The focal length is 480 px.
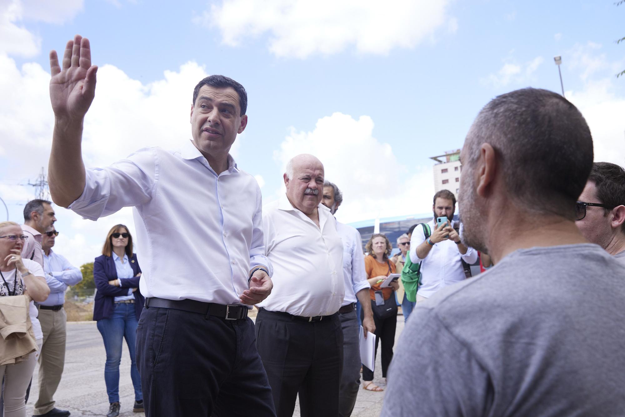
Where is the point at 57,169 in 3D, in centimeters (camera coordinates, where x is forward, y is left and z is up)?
(177, 93, 14)

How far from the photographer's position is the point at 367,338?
14.1 feet

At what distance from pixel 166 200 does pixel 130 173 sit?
212 mm

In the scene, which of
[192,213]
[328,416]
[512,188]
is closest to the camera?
[512,188]

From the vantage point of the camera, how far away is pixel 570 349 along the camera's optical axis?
0.90m

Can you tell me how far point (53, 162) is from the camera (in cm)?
176

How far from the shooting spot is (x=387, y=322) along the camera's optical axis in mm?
6848

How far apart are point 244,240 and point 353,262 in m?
2.47

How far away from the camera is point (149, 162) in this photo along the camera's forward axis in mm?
2285

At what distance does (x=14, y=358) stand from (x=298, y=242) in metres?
2.53

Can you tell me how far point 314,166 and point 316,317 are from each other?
121 cm

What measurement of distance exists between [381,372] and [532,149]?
21.8ft

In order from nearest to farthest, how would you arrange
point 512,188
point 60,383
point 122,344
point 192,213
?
point 512,188
point 192,213
point 122,344
point 60,383

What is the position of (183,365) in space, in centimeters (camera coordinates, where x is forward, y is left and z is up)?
(211, 56, -68)

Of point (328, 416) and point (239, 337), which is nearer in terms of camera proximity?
point (239, 337)

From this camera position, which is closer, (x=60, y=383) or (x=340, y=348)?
(x=340, y=348)

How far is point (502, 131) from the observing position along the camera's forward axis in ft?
3.75

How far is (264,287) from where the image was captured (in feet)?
7.81

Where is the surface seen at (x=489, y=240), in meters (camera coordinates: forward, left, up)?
(1.20, -0.44, -0.08)

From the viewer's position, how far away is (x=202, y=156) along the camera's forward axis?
2.48 m

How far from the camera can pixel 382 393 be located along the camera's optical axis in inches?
235

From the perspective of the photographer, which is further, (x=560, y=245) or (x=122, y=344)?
(x=122, y=344)

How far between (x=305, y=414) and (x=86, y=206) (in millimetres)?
2247
